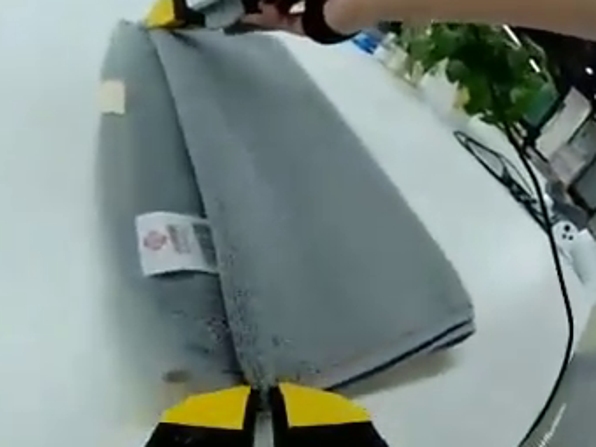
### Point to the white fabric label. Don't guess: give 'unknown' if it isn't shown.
x=174, y=242

